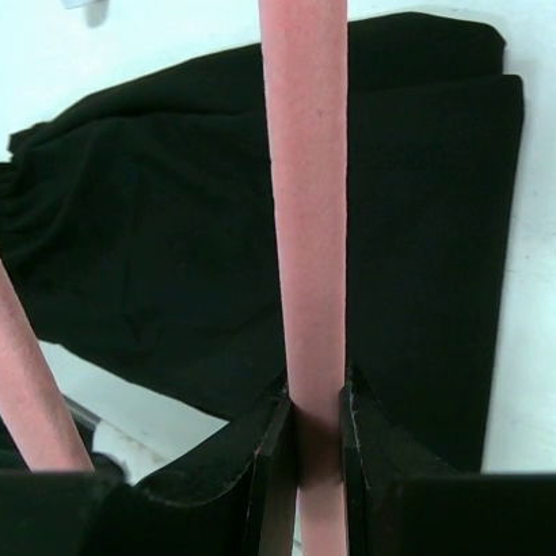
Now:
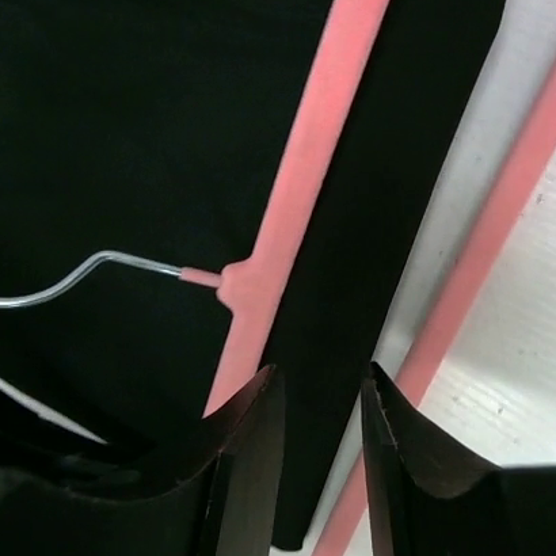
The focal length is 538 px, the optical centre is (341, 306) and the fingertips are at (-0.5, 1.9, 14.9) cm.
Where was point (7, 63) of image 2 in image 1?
[238, 223]
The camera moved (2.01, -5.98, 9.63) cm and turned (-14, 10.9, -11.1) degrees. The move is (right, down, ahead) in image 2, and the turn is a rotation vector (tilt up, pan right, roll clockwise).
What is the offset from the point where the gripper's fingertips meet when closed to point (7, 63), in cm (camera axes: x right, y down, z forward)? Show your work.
In image 1: (238, 223)
Lens distortion: small
Without the rotation = (238, 223) rotated by (14, -10.9, 11.1) degrees = (148, 39)
Shift in x = 148 − 7 = 141 px
Pixels from centre = 148 − 341 = -193 px
Depth = (focal length × move right − pixels from centre × move ahead) ÷ shift = (538 × 2.01 − (-193) × 9.63) ÷ 141 = (1081.38 − (-1858.59)) ÷ 141 = 2939.97 ÷ 141 = 20.9 cm
Right of the camera ≈ -13.2 cm
Down from the camera ≈ -9.6 cm
From the fingertips = (right, down, depth) − fingertips = (-13.2, -9.6, 20.9) − (-0.5, 1.9, 14.9) = (-12.7, -11.5, 6.0) cm
Between the fingers? no
